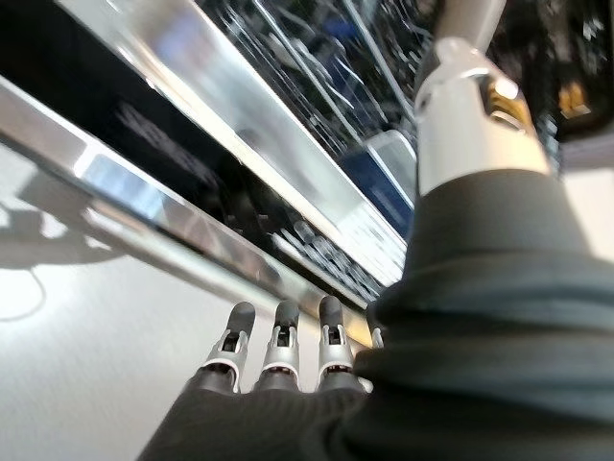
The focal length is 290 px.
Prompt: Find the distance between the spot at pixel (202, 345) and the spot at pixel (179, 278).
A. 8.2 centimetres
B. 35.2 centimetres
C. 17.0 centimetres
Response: C. 17.0 centimetres

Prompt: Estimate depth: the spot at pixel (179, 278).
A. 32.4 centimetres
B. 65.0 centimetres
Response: B. 65.0 centimetres

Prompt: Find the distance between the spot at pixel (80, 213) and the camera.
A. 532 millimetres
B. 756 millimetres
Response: A. 532 millimetres

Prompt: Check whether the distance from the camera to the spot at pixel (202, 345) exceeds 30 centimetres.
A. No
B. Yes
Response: B. Yes

